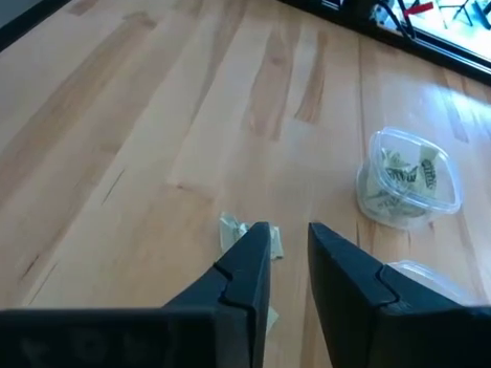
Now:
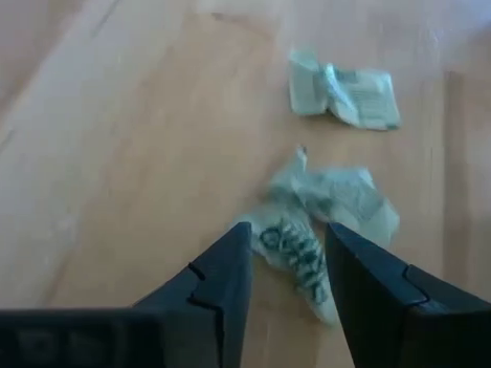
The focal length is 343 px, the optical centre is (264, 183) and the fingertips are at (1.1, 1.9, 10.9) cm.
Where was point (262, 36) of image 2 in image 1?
[205, 200]
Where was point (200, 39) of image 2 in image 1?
[169, 203]
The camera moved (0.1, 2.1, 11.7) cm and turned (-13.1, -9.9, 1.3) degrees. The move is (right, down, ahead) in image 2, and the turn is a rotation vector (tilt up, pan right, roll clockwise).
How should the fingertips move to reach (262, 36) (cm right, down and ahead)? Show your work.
Same point in image 1: (205, 200)
Lens distortion: small
With the camera's turn undone = (205, 200) rotated by (13.1, 9.9, -1.3) degrees = (264, 122)
Disparity in y = 122 - 36 = 86 px
Pixels from centre = 122 - 183 = -61 px
Depth = (focal length * move down - pixels from centre * move ahead) / disparity = (343 * 2.1 - (-61) * 11.7) / 86 = (720.3 - (-713.7)) / 86 = 1434 / 86 = 16.7 cm
Right of the camera = (x - centre x) * depth / focal length = (262 - 264) * 16.7 / 343 = -0.1 cm
Down from the camera = (y - centre y) * depth / focal length = (36 - 183) * 16.7 / 343 = -7.2 cm
Offset = (right, down, depth) - fingertips = (-0.1, -7.2, 16.7) - (1.1, 1.9, 10.9) = (-1.2, -9.1, 5.8) cm
Between the fingers? no
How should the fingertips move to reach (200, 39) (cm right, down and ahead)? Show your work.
Same point in image 1: (169, 203)
Lens distortion: small
With the camera's turn undone = (169, 203) rotated by (13.1, 9.9, -1.3) degrees = (230, 126)
Disparity in y = 126 - 39 = 87 px
Pixels from centre = 126 - 183 = -57 px
Depth = (focal length * move down - pixels from centre * move ahead) / disparity = (343 * 2.1 - (-57) * 11.7) / 87 = (720.3 - (-666.9)) / 87 = 1387.2 / 87 = 15.9 cm
Right of the camera = (x - centre x) * depth / focal length = (200 - 264) * 15.9 / 343 = -3.0 cm
Down from the camera = (y - centre y) * depth / focal length = (39 - 183) * 15.9 / 343 = -6.7 cm
Offset = (right, down, depth) - fingertips = (-3.0, -6.7, 15.9) - (1.1, 1.9, 10.9) = (-4.1, -8.6, 5.0) cm
Between the fingers? no
